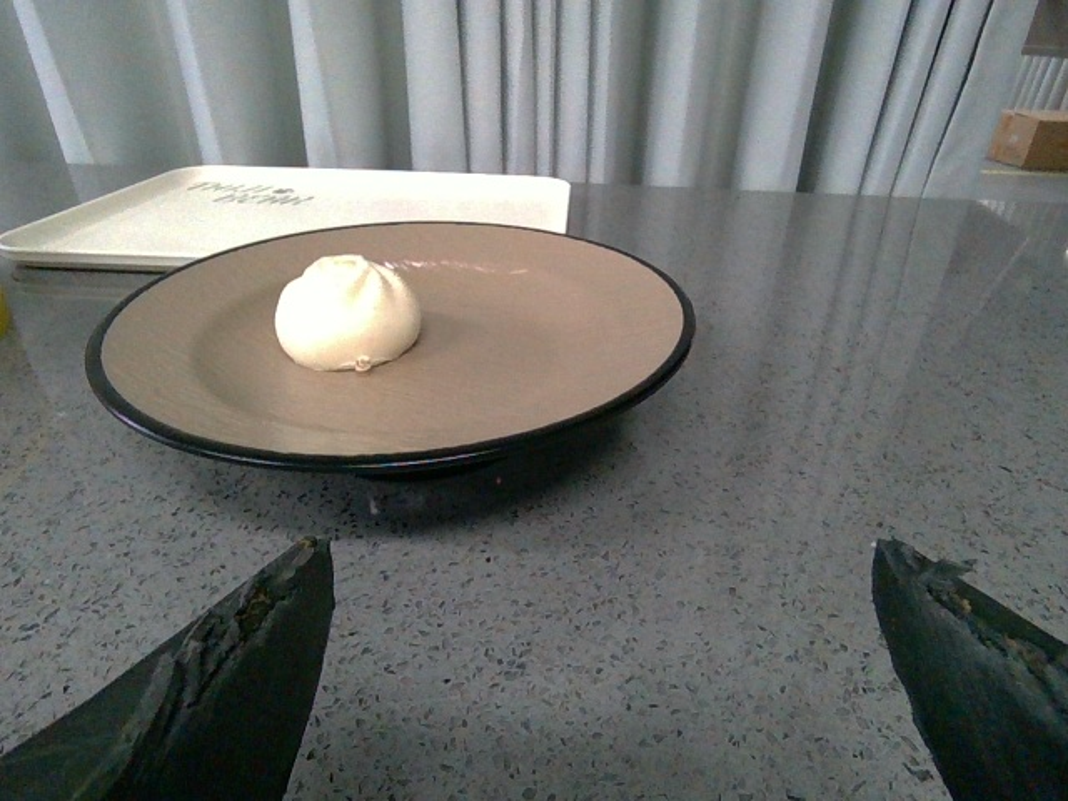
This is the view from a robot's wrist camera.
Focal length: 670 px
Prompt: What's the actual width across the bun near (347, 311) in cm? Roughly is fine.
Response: 6 centimeters

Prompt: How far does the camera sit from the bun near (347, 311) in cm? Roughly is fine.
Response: 25 centimeters

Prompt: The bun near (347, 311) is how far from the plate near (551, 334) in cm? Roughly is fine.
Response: 9 centimeters

